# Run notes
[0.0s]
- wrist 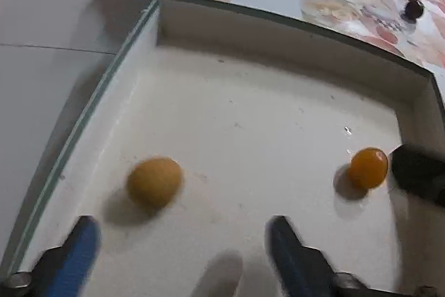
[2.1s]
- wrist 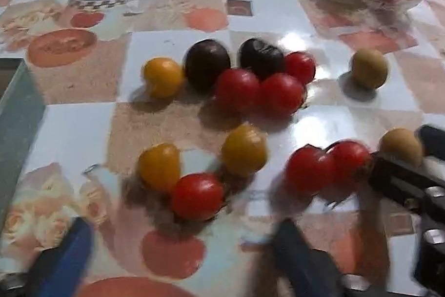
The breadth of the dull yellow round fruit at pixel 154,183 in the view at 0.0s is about 0.03 meters.
